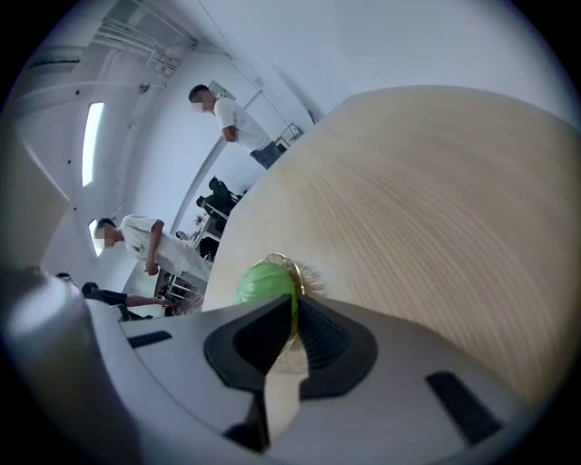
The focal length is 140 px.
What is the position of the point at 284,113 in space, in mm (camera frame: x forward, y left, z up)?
(1974, 141, 2084)

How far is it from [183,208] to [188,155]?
1310 millimetres

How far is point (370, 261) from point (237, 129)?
1.418m

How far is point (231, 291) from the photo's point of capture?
1.135 ft

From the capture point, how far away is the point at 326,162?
329 mm

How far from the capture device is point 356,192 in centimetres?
21.1

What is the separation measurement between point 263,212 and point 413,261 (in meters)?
0.415

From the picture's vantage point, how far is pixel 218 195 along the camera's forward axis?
2.220 meters

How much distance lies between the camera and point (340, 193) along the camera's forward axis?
0.235 metres

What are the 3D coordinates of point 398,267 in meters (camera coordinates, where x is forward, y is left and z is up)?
(0.119, -0.109, -0.038)

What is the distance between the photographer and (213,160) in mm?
2321

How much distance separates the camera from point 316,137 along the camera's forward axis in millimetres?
482

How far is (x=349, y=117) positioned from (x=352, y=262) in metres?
0.504

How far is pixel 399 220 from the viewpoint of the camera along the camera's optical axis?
5.47 inches

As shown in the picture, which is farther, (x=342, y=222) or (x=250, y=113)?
(x=250, y=113)

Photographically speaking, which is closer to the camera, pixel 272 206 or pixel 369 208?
pixel 369 208

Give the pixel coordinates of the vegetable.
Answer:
(262, 281)

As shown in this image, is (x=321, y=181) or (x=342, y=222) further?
(x=321, y=181)
